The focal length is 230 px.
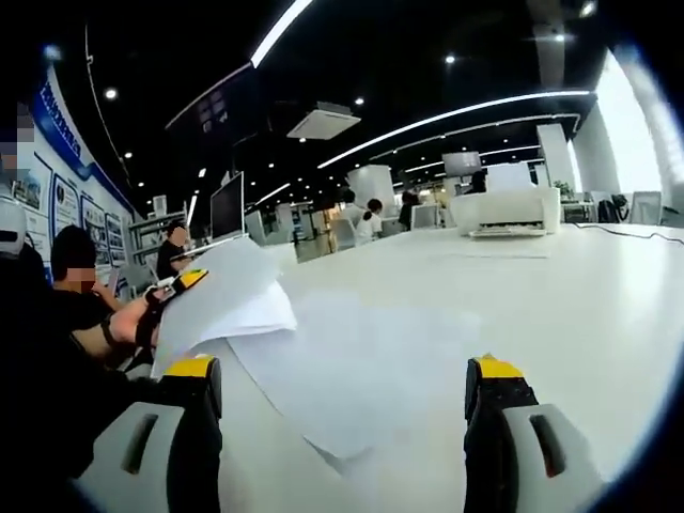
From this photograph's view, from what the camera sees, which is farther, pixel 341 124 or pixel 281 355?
pixel 341 124

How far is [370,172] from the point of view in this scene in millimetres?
5245

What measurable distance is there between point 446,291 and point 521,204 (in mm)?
536

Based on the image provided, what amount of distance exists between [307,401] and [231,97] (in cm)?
98.1

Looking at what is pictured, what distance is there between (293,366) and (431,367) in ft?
0.397

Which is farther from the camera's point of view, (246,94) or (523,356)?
(246,94)

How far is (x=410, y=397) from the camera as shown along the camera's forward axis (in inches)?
4.96

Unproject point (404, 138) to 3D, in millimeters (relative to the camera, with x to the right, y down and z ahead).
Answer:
(1437, -2824, 4560)

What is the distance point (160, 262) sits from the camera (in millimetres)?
1834

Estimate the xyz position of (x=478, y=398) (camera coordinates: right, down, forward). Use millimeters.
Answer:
(54, 55, 65)

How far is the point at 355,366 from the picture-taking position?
0.577 feet

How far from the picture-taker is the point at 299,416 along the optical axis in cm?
12.4

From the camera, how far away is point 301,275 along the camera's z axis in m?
0.585

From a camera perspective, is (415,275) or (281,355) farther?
(415,275)

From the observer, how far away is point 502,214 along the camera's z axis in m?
0.605

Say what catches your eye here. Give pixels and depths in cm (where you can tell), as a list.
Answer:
- white printer [511,211]: 57.6 cm
- white table [577,299]
- cable [631,234]
- monitor [227,205]: 81.8 cm

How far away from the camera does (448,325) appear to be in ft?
0.677

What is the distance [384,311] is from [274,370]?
6.03 inches
